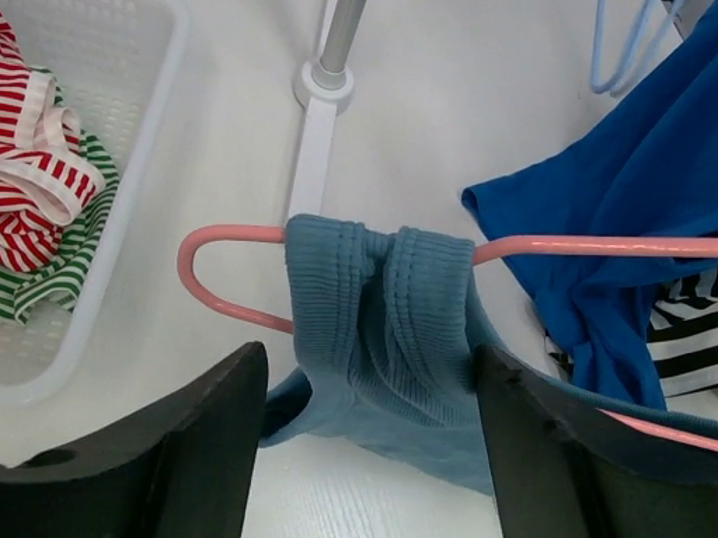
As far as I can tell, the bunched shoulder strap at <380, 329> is 149 millimetres from the camera.
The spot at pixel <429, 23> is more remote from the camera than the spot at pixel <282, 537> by 256 millimetres.
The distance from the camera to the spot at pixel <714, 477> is 61 millimetres.
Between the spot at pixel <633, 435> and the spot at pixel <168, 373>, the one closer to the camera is the spot at pixel <633, 435>.
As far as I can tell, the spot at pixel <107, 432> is 90 millimetres from the camera.
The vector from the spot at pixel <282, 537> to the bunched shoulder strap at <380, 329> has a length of 330 millimetres.
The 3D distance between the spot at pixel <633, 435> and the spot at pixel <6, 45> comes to 516 millimetres.
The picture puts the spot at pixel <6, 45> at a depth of 439 millimetres.
